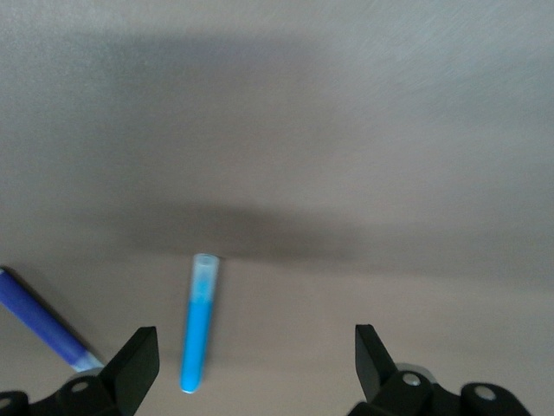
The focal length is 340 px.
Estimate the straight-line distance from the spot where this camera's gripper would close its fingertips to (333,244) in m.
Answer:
0.084

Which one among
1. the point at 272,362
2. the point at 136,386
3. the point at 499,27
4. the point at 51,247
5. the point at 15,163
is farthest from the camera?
the point at 272,362

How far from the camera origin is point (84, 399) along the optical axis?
0.097 meters

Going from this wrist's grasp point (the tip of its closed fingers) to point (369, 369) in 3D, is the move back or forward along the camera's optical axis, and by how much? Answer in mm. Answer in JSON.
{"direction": "back", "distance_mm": 40}

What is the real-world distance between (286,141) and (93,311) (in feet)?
0.657

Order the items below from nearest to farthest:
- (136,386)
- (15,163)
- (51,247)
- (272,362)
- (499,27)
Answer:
(136,386)
(499,27)
(15,163)
(51,247)
(272,362)

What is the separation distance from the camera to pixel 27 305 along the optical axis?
9.85 inches

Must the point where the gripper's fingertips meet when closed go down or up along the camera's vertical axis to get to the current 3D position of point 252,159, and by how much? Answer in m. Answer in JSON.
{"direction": "up", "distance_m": 0.089}

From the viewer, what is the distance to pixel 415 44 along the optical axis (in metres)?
0.172

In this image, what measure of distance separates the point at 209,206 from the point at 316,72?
4.09 inches

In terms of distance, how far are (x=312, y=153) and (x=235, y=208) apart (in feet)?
0.196

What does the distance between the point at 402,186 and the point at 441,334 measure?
12.7cm

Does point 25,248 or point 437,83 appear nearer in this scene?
point 437,83

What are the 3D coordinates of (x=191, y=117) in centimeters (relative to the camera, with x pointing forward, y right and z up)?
(19.3, -5.0, 5.3)

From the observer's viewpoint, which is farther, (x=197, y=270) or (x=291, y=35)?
(x=197, y=270)

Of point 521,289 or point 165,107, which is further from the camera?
point 521,289

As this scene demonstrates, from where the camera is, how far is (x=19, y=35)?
0.180 metres

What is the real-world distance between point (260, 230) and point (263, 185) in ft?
0.106

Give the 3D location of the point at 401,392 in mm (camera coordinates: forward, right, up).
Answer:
(98, 36, -54)

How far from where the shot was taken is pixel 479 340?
0.251m

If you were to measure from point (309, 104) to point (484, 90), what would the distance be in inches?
3.72

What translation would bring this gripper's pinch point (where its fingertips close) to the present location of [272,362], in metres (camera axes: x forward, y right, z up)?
(0.107, 0.005, -0.065)

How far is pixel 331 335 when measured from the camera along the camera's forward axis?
0.256 metres

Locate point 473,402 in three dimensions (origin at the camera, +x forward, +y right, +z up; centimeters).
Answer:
(9.2, 5.4, -5.3)

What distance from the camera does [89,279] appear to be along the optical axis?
9.69 inches

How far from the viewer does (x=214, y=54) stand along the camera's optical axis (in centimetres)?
17.9

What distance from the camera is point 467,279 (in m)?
0.230
